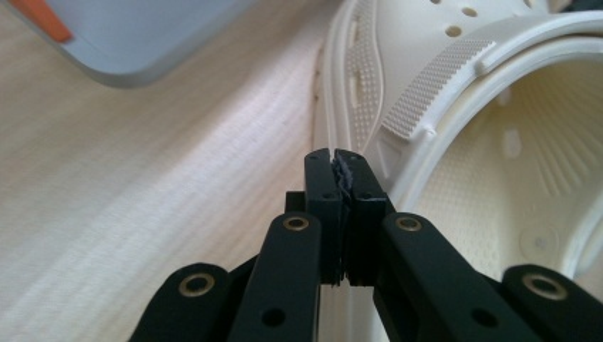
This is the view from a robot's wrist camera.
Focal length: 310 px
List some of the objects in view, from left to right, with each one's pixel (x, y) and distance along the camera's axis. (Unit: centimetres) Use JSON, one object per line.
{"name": "gray plastic tray", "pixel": [117, 43], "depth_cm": 14.3}
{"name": "white clog shoe", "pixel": [482, 120], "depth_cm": 18.0}

